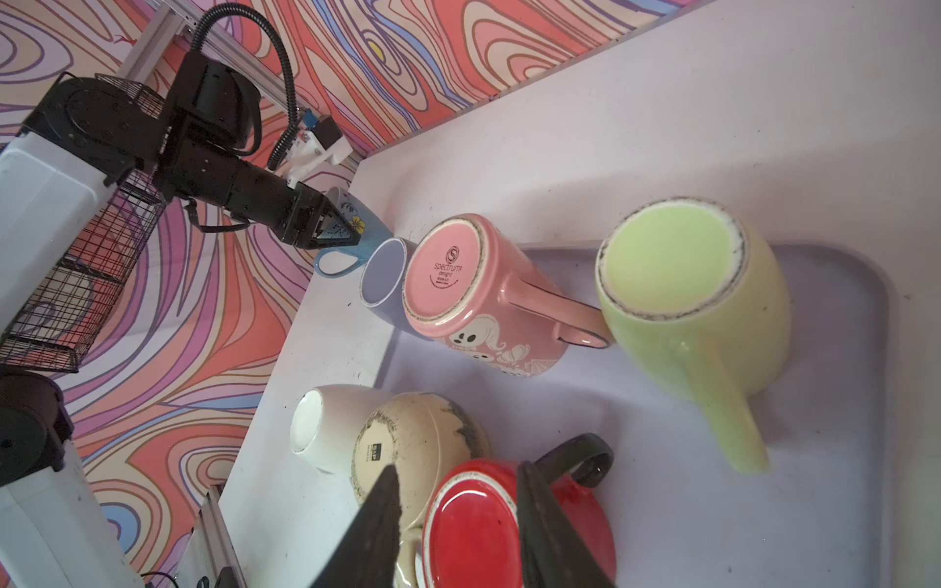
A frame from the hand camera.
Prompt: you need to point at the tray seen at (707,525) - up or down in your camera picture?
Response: down

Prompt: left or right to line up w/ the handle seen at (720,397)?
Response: right

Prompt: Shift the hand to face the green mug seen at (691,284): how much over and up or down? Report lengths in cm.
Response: right by 9.9, up by 3.1

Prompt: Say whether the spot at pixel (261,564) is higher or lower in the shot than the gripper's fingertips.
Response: lower

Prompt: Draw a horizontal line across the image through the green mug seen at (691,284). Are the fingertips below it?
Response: yes

